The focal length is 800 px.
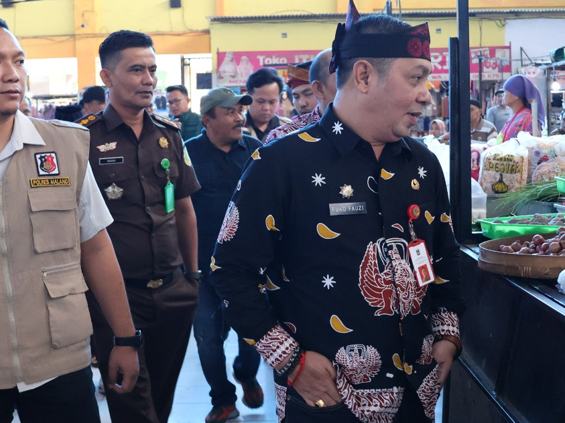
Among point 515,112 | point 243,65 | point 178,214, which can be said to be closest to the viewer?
point 178,214

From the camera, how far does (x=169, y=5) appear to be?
913 inches

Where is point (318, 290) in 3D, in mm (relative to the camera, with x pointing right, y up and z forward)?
(95, -206, 2090)

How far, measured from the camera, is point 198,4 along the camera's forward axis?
2324 centimetres

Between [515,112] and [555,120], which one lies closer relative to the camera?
[515,112]

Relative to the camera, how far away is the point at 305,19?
21353 millimetres

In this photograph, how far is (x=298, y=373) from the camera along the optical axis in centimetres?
204

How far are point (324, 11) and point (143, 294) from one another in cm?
2067

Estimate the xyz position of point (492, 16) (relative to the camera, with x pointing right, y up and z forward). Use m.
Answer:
(5.64, 5.24, 21.11)

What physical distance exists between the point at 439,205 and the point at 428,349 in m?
0.42

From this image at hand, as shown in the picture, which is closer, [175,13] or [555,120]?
[555,120]

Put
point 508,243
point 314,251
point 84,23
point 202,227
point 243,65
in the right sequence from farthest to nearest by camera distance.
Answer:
point 84,23 → point 243,65 → point 202,227 → point 508,243 → point 314,251

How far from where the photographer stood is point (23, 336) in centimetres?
230

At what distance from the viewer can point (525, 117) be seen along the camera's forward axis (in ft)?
19.0

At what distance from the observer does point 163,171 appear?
136 inches

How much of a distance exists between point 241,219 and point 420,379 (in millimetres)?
649

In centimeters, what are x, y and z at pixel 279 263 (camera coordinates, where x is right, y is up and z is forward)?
(-1, -14, 219)

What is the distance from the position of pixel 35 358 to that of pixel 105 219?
0.49 metres

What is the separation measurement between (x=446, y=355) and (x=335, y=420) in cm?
38

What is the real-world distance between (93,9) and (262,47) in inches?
212

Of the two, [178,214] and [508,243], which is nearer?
[508,243]

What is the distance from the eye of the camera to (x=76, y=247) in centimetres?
244

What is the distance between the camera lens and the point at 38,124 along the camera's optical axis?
251cm
